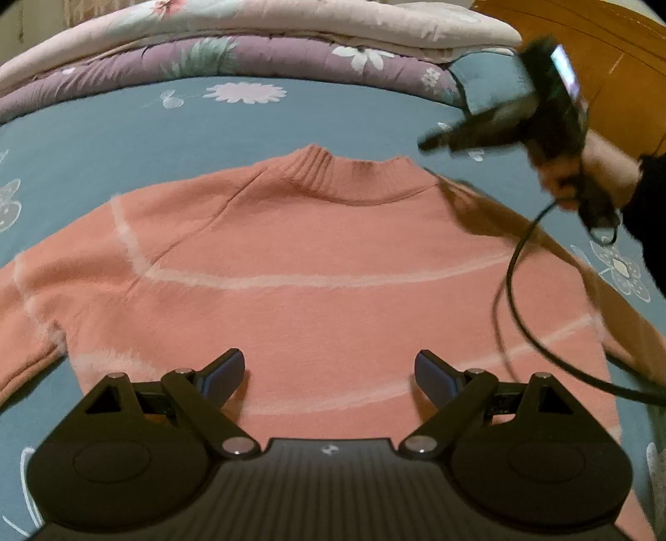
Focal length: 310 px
Q1. Is point (343, 80) at less than 80 centimetres from the camera?
A1. Yes

Q2. How far does the camera sit from the bed at (125, 137) in centimetres?
A2. 31.6

Q3. What's the depth to point (137, 167) in centimetres?
A3. 27.5

Q4. farther from camera: point (359, 344) or point (110, 460)?
A4. point (359, 344)

